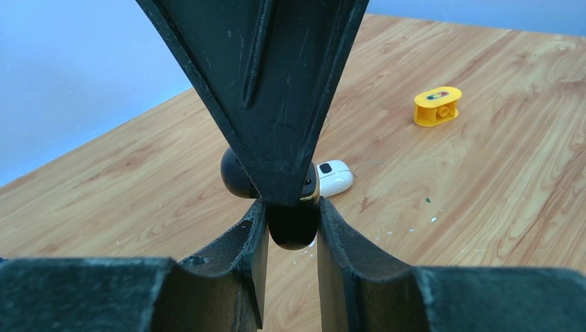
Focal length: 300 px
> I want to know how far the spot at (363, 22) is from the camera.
742 millimetres
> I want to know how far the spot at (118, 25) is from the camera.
541 millimetres
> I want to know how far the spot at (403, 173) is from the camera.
353 millimetres
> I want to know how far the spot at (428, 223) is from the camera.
298 millimetres
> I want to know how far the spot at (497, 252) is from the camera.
263 millimetres
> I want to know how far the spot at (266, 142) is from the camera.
94 millimetres
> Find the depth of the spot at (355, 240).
94 millimetres
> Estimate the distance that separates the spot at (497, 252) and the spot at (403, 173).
125 millimetres
